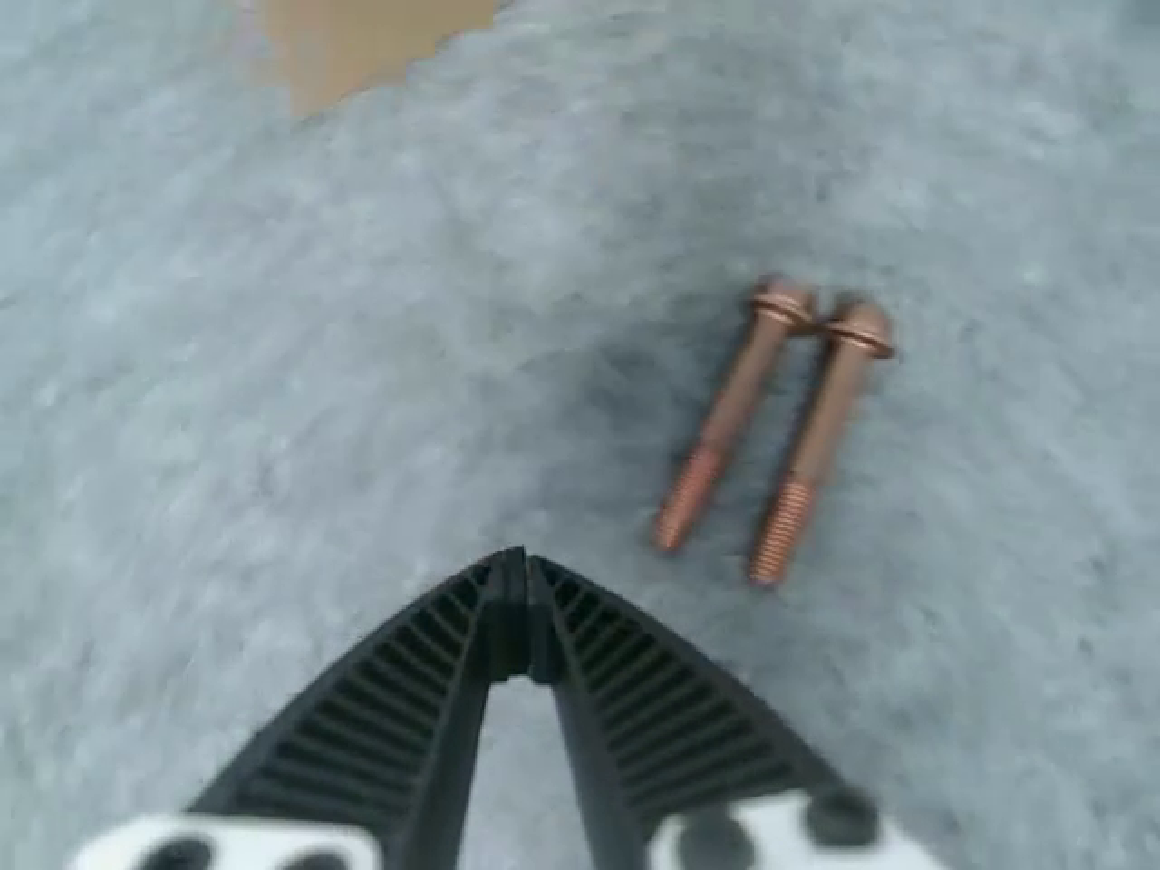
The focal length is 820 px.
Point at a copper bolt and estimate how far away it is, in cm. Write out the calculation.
Pixel: (860, 327)
Edges: (786, 572), (869, 303)
Apparent span = √((869 - 786)² + (572 - 303)²) = 282 px
True span ≈ 7.1 cm
Distance from the camera = focal length × true span / apparent span = 820 × 7.1 / 282 = 20.6 cm
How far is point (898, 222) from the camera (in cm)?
22.2
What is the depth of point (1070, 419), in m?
0.214
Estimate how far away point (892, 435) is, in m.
0.214
